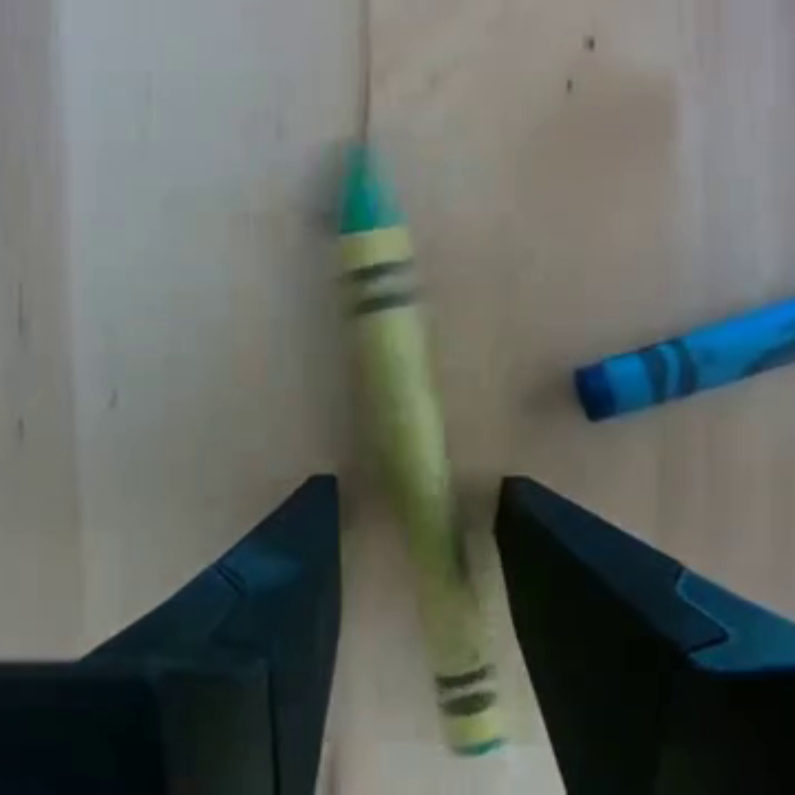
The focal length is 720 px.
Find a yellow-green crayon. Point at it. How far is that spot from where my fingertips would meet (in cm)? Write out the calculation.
Where the fingertips would meet: pixel (439, 519), depth ≈ 10.9 cm
Yellow-green crayon: pixel (407, 462), depth ≈ 10.4 cm
Forward = object depth − fingertip depth = 10.4 − 10.9 = -0.5 cm
Right of the fingertips ≈ -0.5 cm
Down from the fingertips ≈ -0.9 cm
Straight-line distance = √(forward² + right² + down²) = √((-0.5)² + (-0.5)² + (-0.9)²) = 1.1 cm
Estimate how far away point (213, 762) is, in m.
0.041
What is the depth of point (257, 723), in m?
0.051
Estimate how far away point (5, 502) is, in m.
0.109
